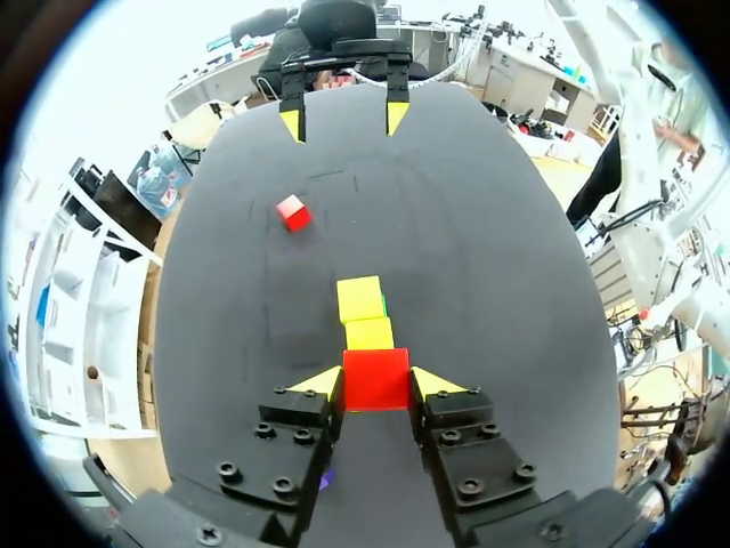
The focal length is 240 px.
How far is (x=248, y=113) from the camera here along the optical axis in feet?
1.530

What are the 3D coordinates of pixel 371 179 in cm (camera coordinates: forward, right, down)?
(33.1, -0.7, -14.5)

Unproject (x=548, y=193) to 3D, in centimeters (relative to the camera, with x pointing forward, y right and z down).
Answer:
(32.2, 30.1, -15.0)

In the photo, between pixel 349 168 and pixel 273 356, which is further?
pixel 349 168

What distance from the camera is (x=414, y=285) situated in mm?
265

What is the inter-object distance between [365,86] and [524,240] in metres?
0.537

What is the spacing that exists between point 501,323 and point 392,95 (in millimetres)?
266

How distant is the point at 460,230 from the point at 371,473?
304mm

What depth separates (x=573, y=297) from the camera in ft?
0.822

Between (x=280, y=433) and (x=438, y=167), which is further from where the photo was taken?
(x=438, y=167)

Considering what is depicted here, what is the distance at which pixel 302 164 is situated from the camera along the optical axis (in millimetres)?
352

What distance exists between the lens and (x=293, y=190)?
0.330m

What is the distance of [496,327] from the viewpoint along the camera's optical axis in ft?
0.798

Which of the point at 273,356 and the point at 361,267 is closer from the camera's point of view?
the point at 273,356

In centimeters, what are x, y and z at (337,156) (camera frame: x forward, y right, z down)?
(35.5, -6.4, -20.1)

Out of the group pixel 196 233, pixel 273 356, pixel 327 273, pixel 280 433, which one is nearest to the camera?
pixel 280 433

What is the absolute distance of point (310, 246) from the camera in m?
0.290

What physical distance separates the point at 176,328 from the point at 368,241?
301 mm

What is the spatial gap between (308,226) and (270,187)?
4.50 inches

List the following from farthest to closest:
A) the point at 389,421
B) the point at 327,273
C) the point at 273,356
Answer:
the point at 327,273 → the point at 273,356 → the point at 389,421

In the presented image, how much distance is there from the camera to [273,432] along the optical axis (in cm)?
6.1

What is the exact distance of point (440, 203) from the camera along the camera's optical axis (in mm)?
310

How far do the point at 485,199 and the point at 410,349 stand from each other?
0.786 ft
